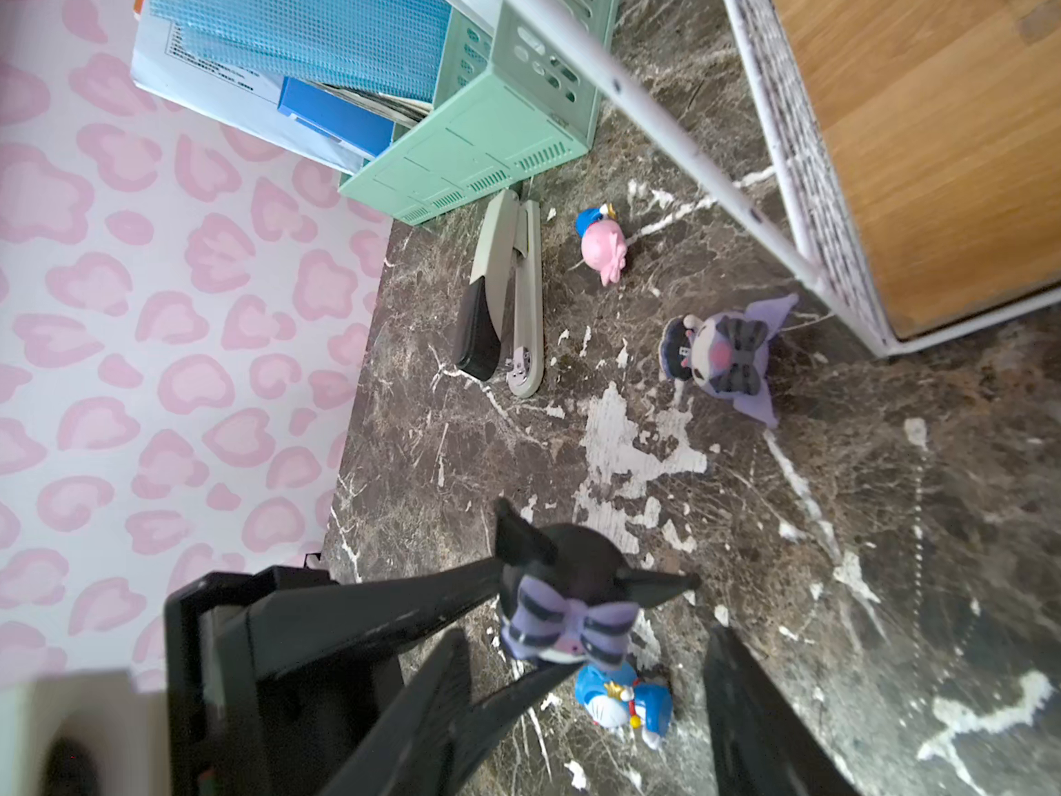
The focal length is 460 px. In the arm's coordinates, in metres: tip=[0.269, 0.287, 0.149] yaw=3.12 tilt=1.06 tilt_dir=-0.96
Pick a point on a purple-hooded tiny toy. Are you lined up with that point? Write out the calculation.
Purple-hooded tiny toy: pixel (715, 353)
Spot straight below the gripper: (831, 609)
Error right in the picture ≈ -0.020 m
Error up in the picture ≈ 0.098 m
Picture right, in the arm's axes = (cos(yaw), sin(yaw)) = (cos(3.12), sin(3.12)) = (-1.000, 0.022)
Picture up, in the arm's axes = (-sin(yaw), cos(yaw)) = (-0.022, -1.000)
Move = error right · picture right + error up · picture up = -0.020 · (-1.000, 0.022) + 0.098 · (-0.022, -1.000) = (0.018, -0.098) m
New position = tip + move = (0.269, 0.287) + (0.018, -0.098) = (0.287, 0.189) m
Distance to move = √(0.018² + (-0.098)²) = 0.100 m
Lined up (within 0.02 m)? 0.100 ≥ 0.02, so no
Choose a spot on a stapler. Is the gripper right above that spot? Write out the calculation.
Stapler: pixel (508, 236)
Spot straight below the gripper: (831, 609)
Error right in the picture ≈ -0.183 m
Error up in the picture ≈ 0.233 m
Picture right, in the arm's axes = (cos(yaw), sin(yaw)) = (cos(3.12), sin(3.12)) = (-1.000, 0.022)
Picture up, in the arm's axes = (-sin(yaw), cos(yaw)) = (-0.022, -1.000)
Move = error right · picture right + error up · picture up = -0.183 · (-1.000, 0.022) + 0.233 · (-0.022, -1.000) = (0.178, -0.237) m
New position = tip + move = (0.269, 0.287) + (0.178, -0.237) = (0.447, 0.050) m
Distance to move = √(0.178² + (-0.237)²) = 0.296 m
Lined up (within 0.02 m)? 0.296 ≥ 0.02, so no
